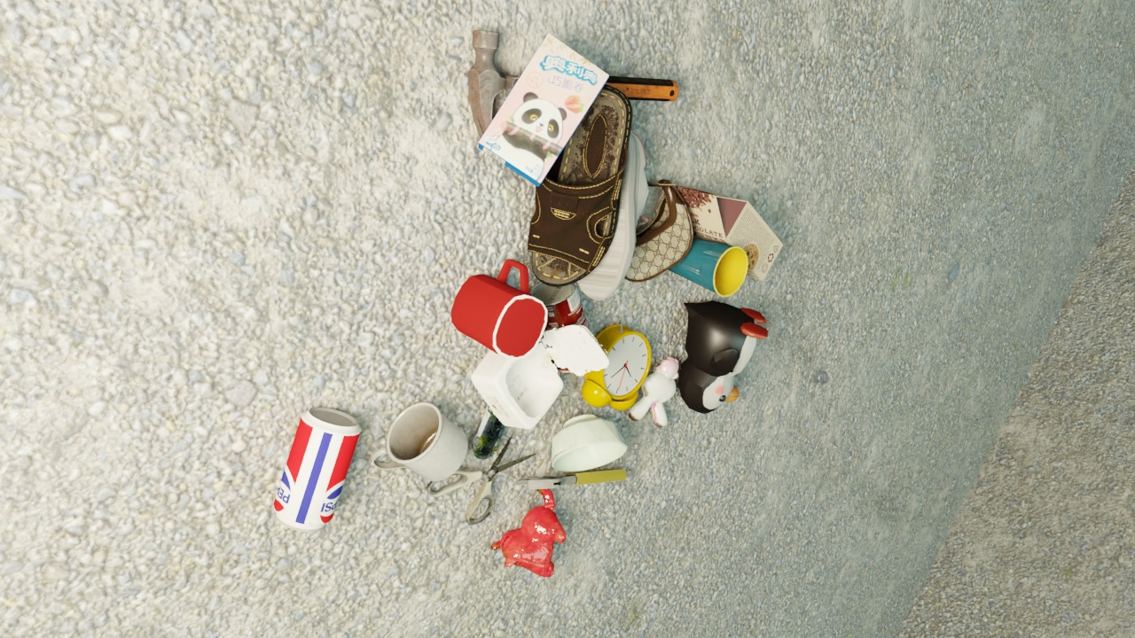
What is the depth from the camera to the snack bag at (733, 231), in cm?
127.7
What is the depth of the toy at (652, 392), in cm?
135.4
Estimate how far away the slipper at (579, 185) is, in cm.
102.2
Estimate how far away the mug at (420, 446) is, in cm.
104.6
